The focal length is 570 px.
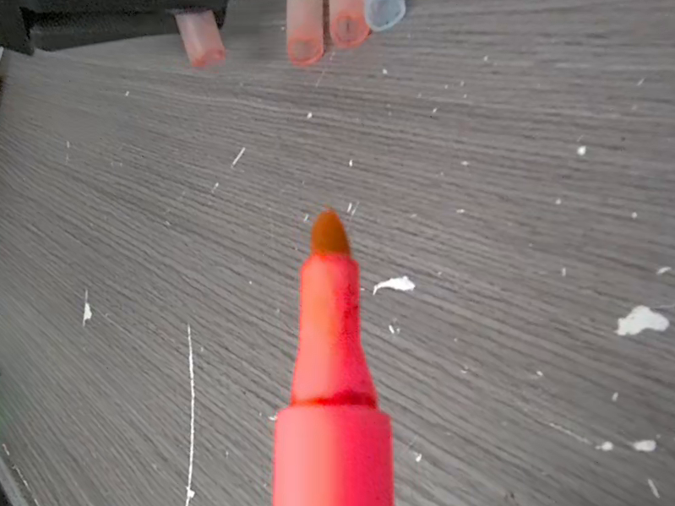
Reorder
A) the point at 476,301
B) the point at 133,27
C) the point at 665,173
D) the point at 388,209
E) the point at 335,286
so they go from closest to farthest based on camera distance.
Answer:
the point at 335,286
the point at 665,173
the point at 476,301
the point at 388,209
the point at 133,27

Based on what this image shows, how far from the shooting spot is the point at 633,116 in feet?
0.526

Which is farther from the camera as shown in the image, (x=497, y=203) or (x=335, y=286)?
(x=497, y=203)

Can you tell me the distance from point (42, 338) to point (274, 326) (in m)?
0.199

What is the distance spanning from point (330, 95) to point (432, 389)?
125 mm

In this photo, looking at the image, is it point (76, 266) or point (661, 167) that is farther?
point (76, 266)

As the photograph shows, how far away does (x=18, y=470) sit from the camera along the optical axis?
316mm

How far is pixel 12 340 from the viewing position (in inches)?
14.65

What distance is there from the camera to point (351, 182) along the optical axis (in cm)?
21.9

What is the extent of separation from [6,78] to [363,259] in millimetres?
461

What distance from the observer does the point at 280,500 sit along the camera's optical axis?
0.060 metres

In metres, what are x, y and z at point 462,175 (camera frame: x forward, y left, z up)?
(0.188, -0.039, 0.022)

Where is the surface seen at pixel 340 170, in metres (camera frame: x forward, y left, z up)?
(0.224, -0.001, 0.028)

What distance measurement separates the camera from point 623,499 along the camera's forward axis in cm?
12.8

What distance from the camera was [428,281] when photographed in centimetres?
18.3

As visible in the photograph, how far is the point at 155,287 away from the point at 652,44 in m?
0.222

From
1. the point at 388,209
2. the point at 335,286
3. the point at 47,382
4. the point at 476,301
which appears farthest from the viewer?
the point at 47,382

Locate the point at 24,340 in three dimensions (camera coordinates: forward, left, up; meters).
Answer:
(0.359, 0.202, -0.054)

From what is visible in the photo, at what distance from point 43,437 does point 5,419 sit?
5.7 centimetres

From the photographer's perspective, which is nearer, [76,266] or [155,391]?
[155,391]

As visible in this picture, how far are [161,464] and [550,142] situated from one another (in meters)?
0.192

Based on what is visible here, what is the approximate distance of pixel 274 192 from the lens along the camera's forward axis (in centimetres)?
24.6

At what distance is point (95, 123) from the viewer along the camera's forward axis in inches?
14.91
